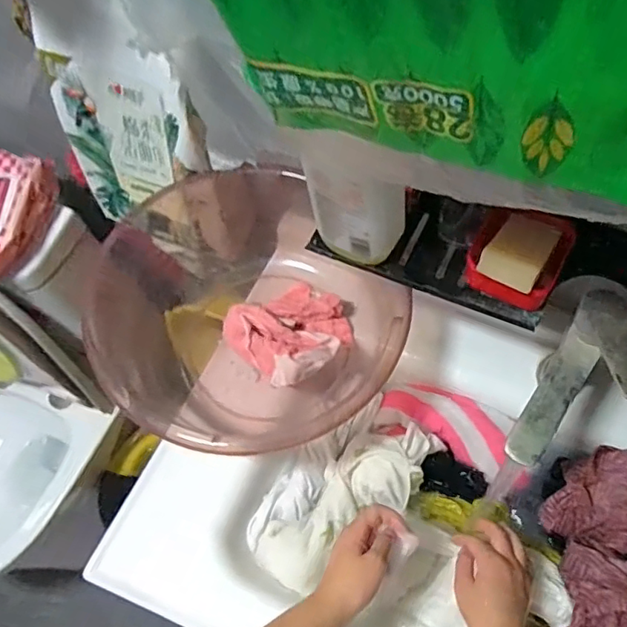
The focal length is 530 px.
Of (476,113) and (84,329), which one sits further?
(84,329)

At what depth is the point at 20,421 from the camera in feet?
4.268

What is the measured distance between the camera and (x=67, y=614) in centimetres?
139.3

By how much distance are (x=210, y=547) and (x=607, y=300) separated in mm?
521

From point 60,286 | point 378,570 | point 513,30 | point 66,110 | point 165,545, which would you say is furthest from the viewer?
point 60,286

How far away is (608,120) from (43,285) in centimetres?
88.2

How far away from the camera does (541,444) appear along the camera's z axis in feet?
1.509

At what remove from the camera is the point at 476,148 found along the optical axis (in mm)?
287

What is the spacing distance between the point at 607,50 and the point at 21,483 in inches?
56.60

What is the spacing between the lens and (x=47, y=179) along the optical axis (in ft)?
2.956

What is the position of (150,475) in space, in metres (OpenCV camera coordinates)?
(-0.186, 0.195, 0.630)

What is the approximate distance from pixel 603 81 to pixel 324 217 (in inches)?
12.85

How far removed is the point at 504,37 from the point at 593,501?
51.9 cm

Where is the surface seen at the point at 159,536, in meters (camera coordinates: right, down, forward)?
(-0.179, 0.265, 0.616)

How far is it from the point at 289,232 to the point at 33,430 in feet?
2.985

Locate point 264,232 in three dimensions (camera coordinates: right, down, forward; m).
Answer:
(-0.059, -0.098, 0.777)

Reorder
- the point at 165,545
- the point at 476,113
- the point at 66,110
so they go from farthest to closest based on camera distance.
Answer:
the point at 66,110 > the point at 165,545 > the point at 476,113

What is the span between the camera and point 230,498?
64.6 centimetres

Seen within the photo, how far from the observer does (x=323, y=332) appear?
0.679 meters

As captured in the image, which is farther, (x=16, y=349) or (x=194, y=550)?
(x=16, y=349)

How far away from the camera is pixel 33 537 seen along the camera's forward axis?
40.48 inches

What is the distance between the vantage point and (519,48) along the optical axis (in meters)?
0.226

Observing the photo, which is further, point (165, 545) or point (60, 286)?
point (60, 286)
